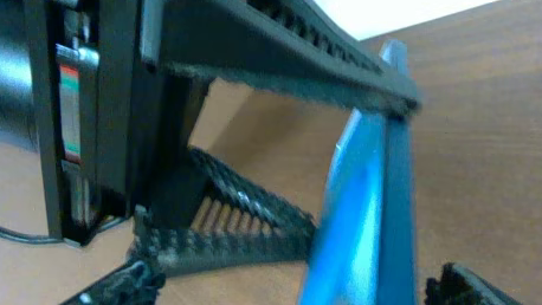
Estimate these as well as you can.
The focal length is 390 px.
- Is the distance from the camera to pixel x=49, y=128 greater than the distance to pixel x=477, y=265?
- No
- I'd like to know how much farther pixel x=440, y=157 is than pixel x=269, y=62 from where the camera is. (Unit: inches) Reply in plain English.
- Relative to pixel x=269, y=62, pixel x=440, y=157 is further back by 11.1 inches.
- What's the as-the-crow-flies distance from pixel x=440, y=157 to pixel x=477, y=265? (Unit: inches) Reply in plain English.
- Measured in 3D, the distance from pixel x=440, y=157 to pixel x=477, y=265 is 4.9 inches.
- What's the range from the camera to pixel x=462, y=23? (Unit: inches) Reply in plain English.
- Pixel x=462, y=23 has a depth from the camera of 19.7 inches.
